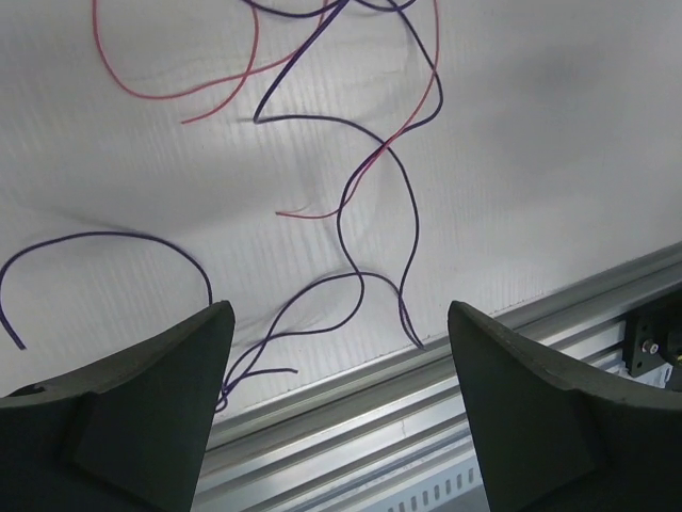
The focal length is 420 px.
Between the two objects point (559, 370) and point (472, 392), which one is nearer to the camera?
point (559, 370)

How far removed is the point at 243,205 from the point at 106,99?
0.075 metres

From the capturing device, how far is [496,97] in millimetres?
246

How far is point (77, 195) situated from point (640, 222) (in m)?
0.383

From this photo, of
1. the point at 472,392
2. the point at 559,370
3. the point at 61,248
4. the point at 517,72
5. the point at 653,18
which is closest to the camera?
the point at 559,370

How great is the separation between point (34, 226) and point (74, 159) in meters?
0.035

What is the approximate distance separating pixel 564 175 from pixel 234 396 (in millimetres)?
260

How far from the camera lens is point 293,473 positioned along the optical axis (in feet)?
0.930

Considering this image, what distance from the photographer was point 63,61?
0.170 m

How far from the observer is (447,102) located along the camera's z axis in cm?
23.6

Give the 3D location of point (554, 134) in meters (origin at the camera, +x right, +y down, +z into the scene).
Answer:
(0.138, -0.083, 0.270)

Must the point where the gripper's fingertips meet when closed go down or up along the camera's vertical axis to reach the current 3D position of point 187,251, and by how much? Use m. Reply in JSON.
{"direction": "up", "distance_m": 0.023}

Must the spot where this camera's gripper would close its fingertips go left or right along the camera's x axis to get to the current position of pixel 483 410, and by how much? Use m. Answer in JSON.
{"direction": "right", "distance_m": 0.040}

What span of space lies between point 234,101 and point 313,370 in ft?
0.532

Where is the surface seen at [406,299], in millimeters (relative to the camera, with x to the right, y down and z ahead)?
(41, 24, 271)

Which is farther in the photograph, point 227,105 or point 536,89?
point 536,89

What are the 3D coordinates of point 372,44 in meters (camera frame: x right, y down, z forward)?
(0.015, -0.111, 0.211)

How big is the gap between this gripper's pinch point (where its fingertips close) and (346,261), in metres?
0.099

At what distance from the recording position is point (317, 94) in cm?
21.0

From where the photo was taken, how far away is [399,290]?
26.6 cm

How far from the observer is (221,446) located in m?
0.260

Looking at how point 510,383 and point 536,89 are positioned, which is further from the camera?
point 536,89

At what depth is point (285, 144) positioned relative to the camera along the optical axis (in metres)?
0.212

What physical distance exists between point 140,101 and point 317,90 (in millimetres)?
82

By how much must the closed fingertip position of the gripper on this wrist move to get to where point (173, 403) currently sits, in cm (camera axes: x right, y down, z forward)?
(-3.9, 1.6, -5.1)

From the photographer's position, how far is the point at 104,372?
8.4 centimetres

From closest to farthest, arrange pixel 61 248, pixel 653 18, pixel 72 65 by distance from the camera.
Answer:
1. pixel 72 65
2. pixel 61 248
3. pixel 653 18
